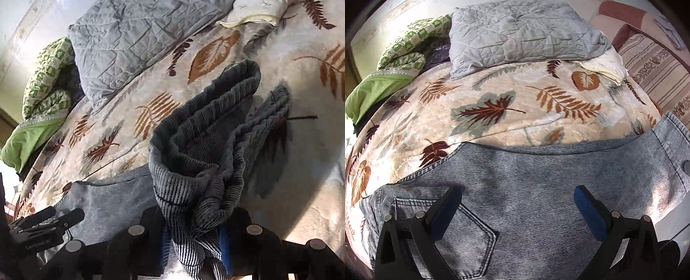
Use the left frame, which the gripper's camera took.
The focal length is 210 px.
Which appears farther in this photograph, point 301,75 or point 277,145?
point 301,75

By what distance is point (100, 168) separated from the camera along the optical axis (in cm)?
41.5

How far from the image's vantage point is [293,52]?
261 mm

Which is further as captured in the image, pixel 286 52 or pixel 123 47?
pixel 123 47

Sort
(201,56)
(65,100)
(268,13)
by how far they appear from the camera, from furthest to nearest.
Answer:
(65,100) → (201,56) → (268,13)

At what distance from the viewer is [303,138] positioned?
0.192 m

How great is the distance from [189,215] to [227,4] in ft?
1.686

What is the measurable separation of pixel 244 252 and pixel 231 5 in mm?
548

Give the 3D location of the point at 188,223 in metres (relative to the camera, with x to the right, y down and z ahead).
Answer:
(0.007, 0.042, 0.099)

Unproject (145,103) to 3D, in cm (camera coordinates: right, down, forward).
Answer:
(-6.2, -8.2, 47.2)

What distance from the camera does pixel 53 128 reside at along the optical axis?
29.41 inches

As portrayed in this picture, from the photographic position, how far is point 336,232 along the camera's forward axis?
0.124m

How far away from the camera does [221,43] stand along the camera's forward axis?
437 millimetres

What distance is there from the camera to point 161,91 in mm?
465

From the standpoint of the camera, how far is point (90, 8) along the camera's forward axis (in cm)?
61.1

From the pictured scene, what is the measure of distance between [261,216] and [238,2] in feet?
1.561

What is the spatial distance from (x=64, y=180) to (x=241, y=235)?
0.541 meters

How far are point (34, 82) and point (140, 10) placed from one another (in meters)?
0.544

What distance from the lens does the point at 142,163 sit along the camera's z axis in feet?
1.109

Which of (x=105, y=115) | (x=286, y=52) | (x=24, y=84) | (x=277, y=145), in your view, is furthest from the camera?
(x=24, y=84)

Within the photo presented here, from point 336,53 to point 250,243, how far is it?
0.296m

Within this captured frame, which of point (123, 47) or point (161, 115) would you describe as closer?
point (161, 115)

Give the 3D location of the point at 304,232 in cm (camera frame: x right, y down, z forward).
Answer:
(11.3, 8.2, 14.4)
